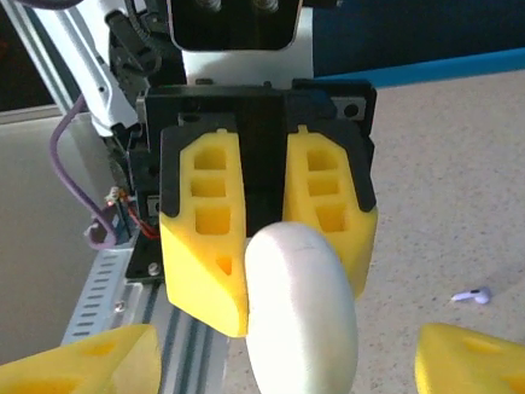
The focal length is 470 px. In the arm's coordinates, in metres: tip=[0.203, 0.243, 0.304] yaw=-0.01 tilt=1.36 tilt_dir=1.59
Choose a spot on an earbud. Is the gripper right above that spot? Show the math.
Earbud: pixel (476, 295)
Spot straight below the gripper: (295, 382)
Error right in the image ≈ 0.129 m
Error up in the image ≈ 0.205 m
Image right, in the arm's axes = (cos(yaw), sin(yaw)) = (cos(-0.01), sin(-0.01)) = (1.000, -0.010)
Image up, in the arm's axes = (-sin(yaw), cos(yaw)) = (0.010, 1.000)
Move = error right × image right + error up × image up = 0.129 × (1.000, -0.010) + 0.205 × (0.010, 1.000) = (0.131, 0.204) m
Target = tip + move = (0.203, 0.243) + (0.131, 0.204) = (0.334, 0.447) m
Distance to move = √(0.131² + 0.204²) = 0.242 m
Lined up (within 0.02 m)? 0.242 ≥ 0.02, so no
